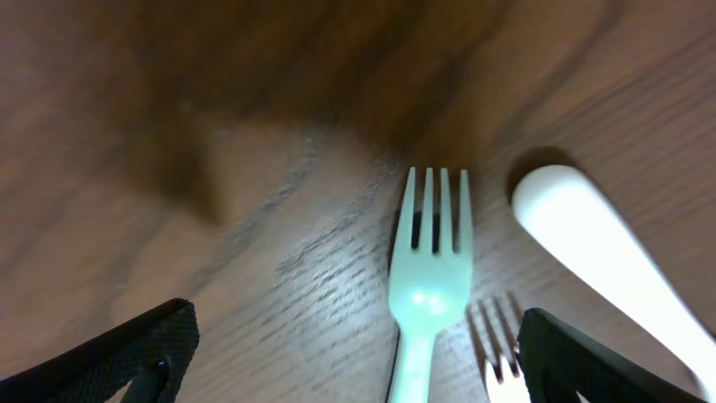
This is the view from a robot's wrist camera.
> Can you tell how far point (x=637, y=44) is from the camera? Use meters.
0.096
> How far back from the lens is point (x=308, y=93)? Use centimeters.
10.2
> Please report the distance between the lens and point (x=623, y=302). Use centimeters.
12.2
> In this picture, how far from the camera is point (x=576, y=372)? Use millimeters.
71
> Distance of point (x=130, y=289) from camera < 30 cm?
yes
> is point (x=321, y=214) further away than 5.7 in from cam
no
